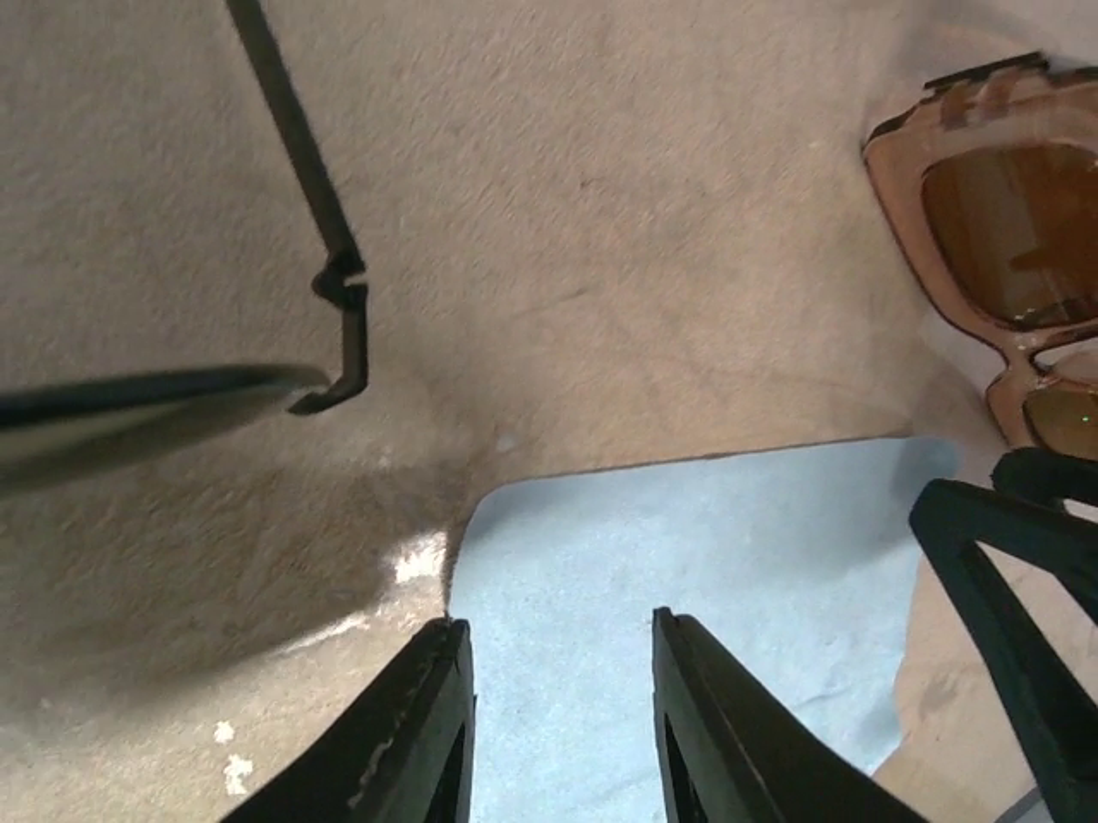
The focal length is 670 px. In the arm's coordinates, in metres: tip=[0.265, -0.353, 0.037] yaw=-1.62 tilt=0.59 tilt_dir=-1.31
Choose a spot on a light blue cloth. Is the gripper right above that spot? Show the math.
Light blue cloth: at (786, 547)
Going straight down, the gripper lands at: (482, 577)
Error right in the image ≈ 0.078 m
Error up in the image ≈ -0.016 m, after correcting for the viewing angle (in raw pixels, the point is above the landing spot)
Image right, in the arm's axes = (cos(yaw), sin(yaw)) = (cos(-1.62), sin(-1.62)) = (-0.049, -0.999)
Image up, in the arm's axes = (-sin(yaw), cos(yaw)) = (0.999, -0.049)
Move = error right × image right + error up × image up = 0.078 × (-0.049, -0.999) + (-0.016) × (0.999, -0.049) = (-0.020, -0.077) m
New position = tip + move = (0.265, -0.353) + (-0.020, -0.077) = (0.245, -0.430) m
Distance to move = √((-0.020)² + (-0.077)²) = 0.080 m
Lined up (within 0.02 m)? 0.080 ≥ 0.02, so no
